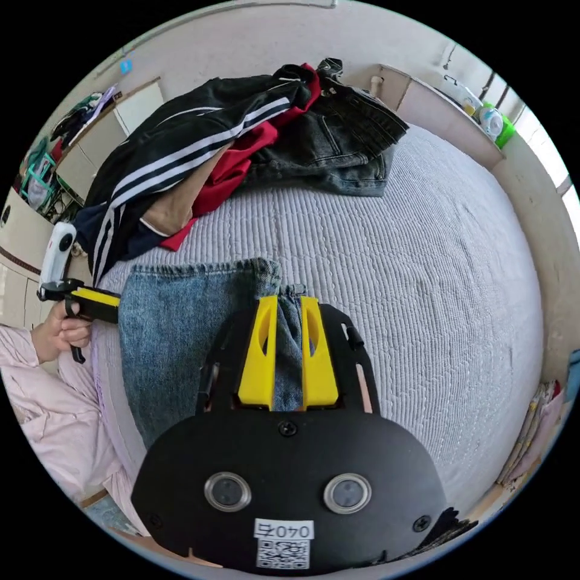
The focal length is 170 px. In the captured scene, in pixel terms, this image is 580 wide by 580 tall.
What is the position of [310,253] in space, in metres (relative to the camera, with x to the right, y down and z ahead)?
(0.028, -0.061, 0.230)

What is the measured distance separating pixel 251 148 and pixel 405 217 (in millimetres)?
290

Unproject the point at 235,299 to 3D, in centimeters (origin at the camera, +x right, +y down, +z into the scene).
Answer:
(-6.5, 0.3, 19.4)

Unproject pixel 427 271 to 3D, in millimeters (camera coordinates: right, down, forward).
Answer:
(236, -44, 234)

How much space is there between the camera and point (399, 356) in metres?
0.203

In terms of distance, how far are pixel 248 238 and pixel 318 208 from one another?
12.2 cm

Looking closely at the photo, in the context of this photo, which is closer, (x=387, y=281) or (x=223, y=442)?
(x=223, y=442)

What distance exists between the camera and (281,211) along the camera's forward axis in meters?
0.239

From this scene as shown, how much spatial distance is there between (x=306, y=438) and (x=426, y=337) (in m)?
0.267

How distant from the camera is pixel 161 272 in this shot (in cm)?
19.2

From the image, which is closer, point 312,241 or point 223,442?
point 223,442

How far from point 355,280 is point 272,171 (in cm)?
19.5

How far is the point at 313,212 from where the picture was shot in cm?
24.4

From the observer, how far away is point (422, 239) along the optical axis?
0.246 metres

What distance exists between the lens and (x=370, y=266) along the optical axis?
0.233 meters

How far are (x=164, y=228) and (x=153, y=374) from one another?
20.5 cm

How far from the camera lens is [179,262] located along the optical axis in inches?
8.21

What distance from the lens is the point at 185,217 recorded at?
0.199m

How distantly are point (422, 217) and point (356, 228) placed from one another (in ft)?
0.563

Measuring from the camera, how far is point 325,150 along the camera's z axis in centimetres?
20.1

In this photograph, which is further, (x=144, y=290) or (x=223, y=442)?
(x=144, y=290)
